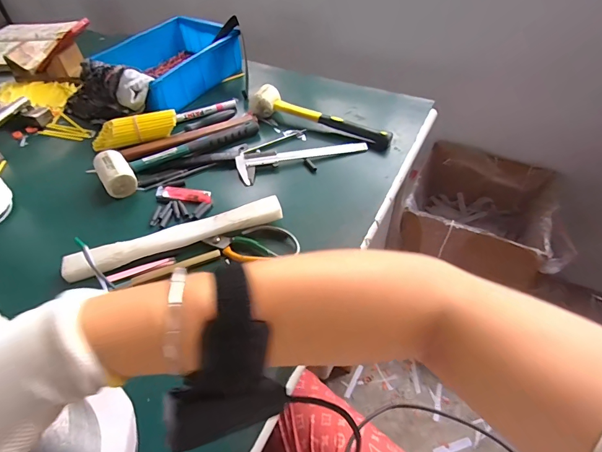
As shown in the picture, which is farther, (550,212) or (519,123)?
(519,123)

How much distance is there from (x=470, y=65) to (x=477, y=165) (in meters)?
0.385

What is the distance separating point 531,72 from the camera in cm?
120.4

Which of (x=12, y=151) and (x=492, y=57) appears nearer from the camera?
(x=12, y=151)

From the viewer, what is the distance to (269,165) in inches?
25.38

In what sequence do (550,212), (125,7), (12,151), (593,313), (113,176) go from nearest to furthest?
(113,176) → (12,151) → (550,212) → (593,313) → (125,7)

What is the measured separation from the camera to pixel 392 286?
0.219 metres

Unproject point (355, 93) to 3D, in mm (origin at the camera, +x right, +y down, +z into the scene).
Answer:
(141, -340, 960)

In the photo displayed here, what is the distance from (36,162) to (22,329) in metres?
0.671

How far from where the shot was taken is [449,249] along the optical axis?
38.79 inches

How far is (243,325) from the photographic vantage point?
187 millimetres

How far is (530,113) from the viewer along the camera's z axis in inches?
49.78

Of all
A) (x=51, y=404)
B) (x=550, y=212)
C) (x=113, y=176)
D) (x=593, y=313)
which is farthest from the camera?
(x=593, y=313)

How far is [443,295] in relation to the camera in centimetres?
21.3

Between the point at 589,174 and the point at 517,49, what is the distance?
0.464 meters

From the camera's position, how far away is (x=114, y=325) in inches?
6.83

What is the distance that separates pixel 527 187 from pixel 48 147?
1263mm

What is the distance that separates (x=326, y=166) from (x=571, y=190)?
1032 millimetres

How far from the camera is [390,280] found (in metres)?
0.222

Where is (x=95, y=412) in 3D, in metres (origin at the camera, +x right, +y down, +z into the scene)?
(-0.191, 0.173, 0.348)

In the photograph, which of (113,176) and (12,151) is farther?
(12,151)

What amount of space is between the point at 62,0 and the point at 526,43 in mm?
2072

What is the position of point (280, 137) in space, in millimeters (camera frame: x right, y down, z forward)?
(-39, -172, 722)
